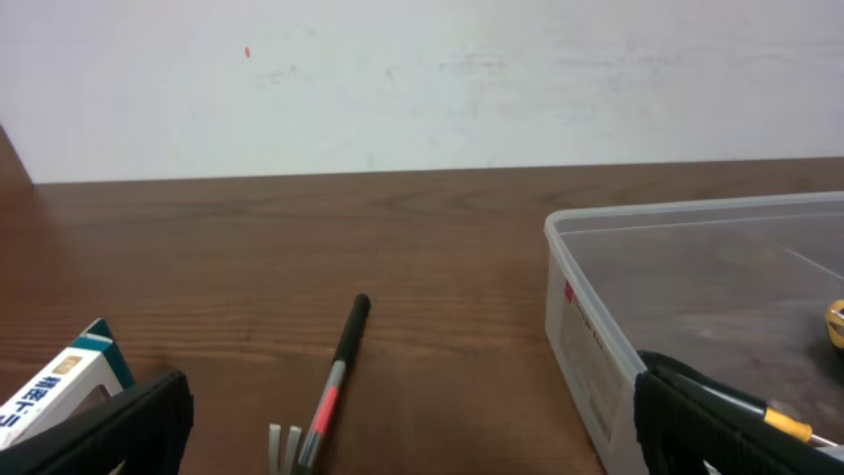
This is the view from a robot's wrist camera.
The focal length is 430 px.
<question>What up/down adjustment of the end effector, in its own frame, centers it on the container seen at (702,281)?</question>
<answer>Down 119 mm.</answer>
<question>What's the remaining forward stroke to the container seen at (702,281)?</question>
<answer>237 mm.</answer>
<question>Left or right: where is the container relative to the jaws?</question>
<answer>Right.</answer>
